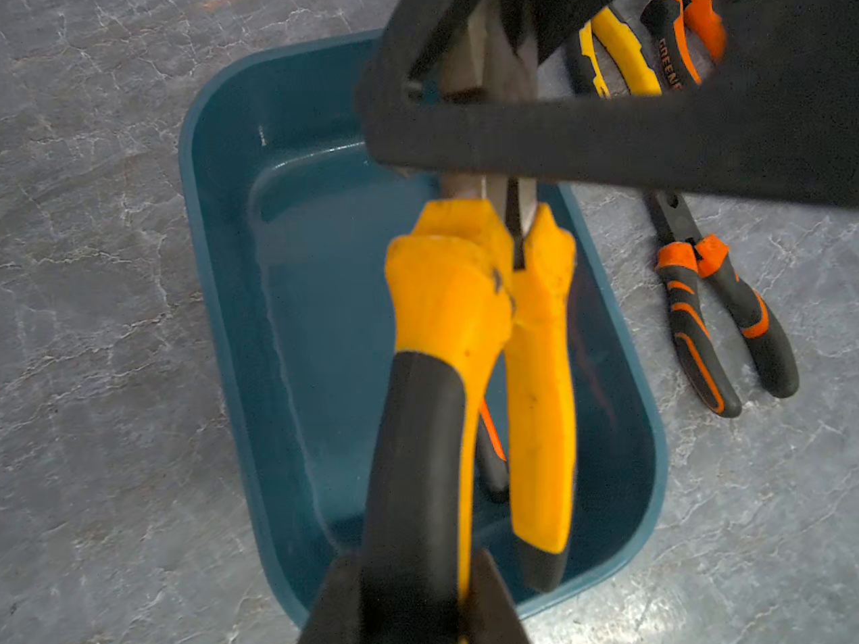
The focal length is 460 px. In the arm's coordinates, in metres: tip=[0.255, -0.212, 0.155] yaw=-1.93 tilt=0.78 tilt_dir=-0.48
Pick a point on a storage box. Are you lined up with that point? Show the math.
Storage box: pixel (230, 311)
Going straight down, the gripper lands at: (400, 574)
Offset right in the image ~ -0.061 m
Offset up in the image ~ 0.080 m
Image right, in the arm's axes = (cos(yaw), sin(yaw)) = (cos(-1.93), sin(-1.93)) = (-0.352, -0.936)
Image up, in the arm's axes = (-sin(yaw), cos(yaw)) = (0.936, -0.352)
Move = offset right * image right + offset up * image up = -0.061 * (-0.352, -0.936) + 0.080 * (0.936, -0.352) = (0.096, 0.029) m
New position = tip + move = (0.255, -0.212) + (0.096, 0.029) = (0.351, -0.183) m
Length of the move = sqrt(0.096**2 + 0.029**2) = 0.100 m
Lined up (within 0.02 m)? 0.100 >= 0.02, so no
